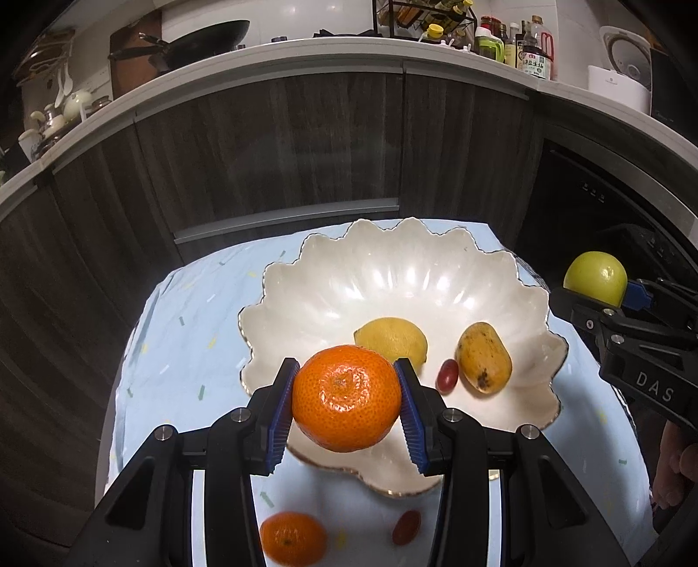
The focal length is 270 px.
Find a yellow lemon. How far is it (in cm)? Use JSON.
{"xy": [395, 338], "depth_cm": 20.2}
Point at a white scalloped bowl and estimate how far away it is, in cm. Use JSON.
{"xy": [392, 270], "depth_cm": 31.0}
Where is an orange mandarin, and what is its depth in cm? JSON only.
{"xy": [347, 397], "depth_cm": 8.8}
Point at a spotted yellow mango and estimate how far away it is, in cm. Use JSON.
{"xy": [484, 363], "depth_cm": 19.6}
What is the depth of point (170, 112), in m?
0.364
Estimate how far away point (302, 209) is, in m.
0.593
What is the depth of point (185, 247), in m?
0.595
